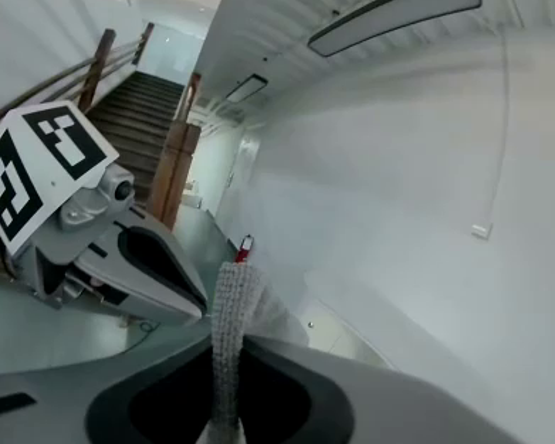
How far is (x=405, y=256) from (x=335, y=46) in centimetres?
145.7

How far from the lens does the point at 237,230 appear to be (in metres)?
3.313

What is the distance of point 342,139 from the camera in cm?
187.0

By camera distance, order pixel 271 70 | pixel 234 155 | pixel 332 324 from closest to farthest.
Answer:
pixel 332 324
pixel 271 70
pixel 234 155

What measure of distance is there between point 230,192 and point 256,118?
1489 mm

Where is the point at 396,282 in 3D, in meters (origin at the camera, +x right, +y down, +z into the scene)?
(0.714, 0.349, 1.220)

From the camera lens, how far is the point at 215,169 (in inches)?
196.08

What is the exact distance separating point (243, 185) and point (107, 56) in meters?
2.877

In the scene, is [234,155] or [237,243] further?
[234,155]

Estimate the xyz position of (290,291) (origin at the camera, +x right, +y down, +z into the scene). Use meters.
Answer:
(0.132, 0.643, 1.965)

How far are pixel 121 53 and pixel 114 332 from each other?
13.656 ft

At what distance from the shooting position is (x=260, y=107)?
3679 millimetres

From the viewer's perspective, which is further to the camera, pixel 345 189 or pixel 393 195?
pixel 345 189

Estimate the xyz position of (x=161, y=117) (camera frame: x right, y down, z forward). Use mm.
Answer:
(-1883, -1820, 3036)

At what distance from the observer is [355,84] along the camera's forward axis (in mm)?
1839

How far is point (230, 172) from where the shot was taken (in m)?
4.299

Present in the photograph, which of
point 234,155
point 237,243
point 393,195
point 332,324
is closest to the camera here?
point 332,324

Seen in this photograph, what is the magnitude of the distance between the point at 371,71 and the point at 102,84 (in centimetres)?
359.4

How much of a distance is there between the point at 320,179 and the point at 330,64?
1.312m

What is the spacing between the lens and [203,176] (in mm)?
4896

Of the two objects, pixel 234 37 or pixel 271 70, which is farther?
pixel 271 70

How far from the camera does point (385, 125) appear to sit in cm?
151.5

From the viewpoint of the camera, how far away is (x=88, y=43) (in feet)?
4.792
